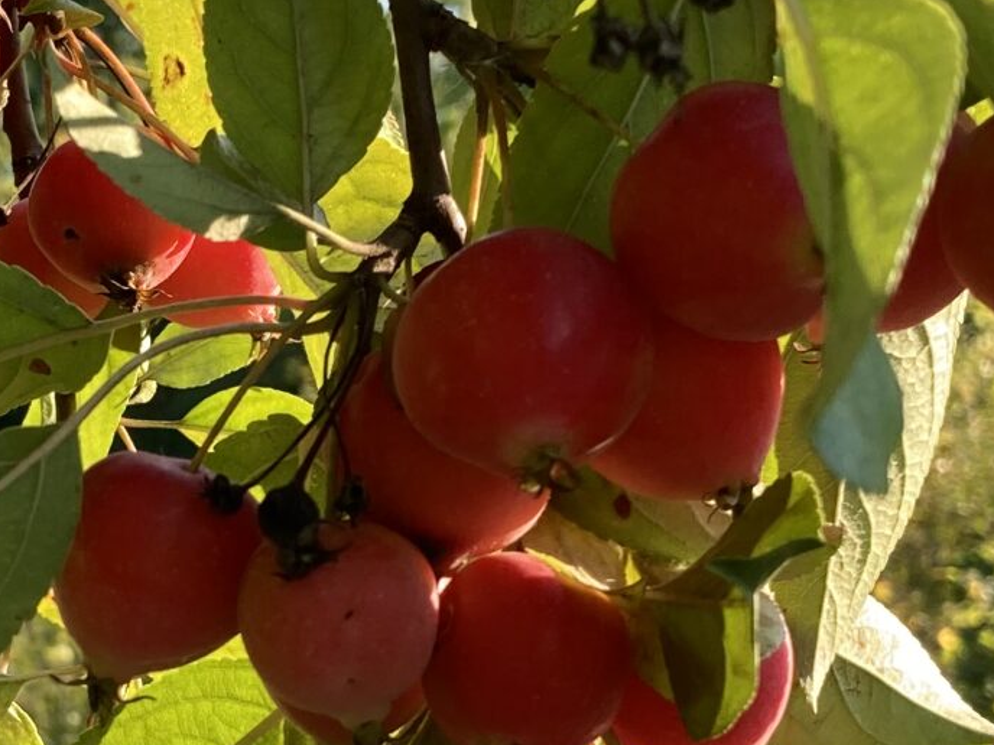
What's the camera depth reading for the red crabapple @ (522,354)?
The depth is 29.3 centimeters.
How far is the red crabapple @ (522,354) away from point (493,653)?
3.5 centimeters or so.
Along the viewing direction, how far away is point (663,406)?
Approximately 30.2 centimeters.
Could you estimate how far point (6,556) is from the camera?
The depth is 32.5 centimeters.
